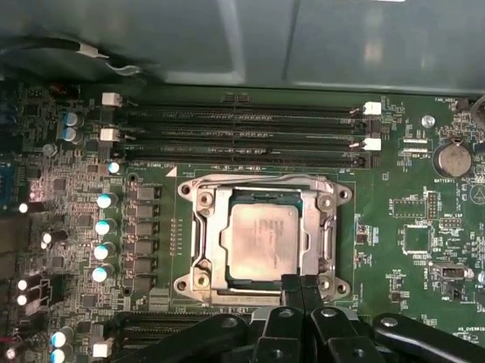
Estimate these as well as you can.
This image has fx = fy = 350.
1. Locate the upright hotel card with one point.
I can't spot any upright hotel card.
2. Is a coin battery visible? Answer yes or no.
Yes
